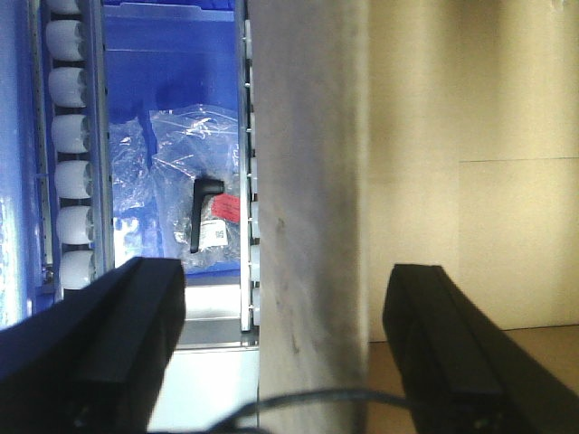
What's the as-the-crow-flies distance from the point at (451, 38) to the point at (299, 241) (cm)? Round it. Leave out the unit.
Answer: 28
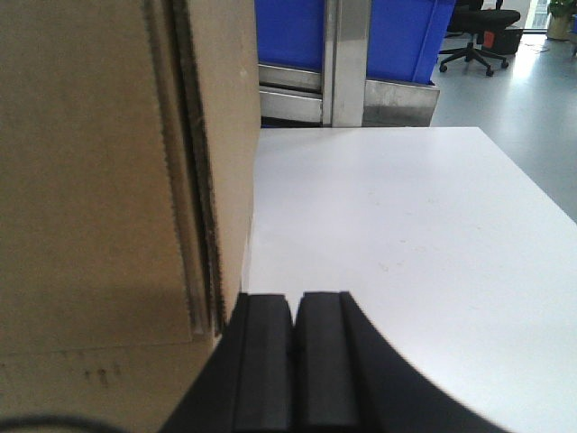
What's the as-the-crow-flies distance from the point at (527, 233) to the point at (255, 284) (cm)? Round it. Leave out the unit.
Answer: 28
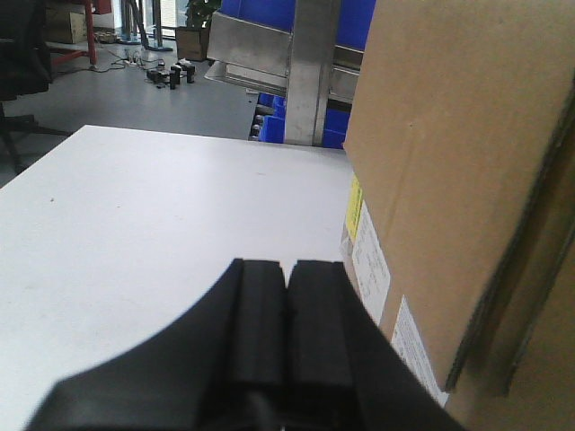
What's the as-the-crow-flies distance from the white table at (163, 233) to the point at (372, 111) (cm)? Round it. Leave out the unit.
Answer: 29
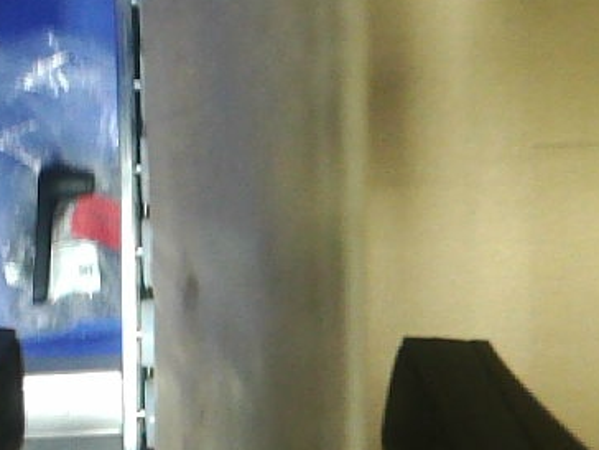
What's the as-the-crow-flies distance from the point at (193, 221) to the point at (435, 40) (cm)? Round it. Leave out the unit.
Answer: 22
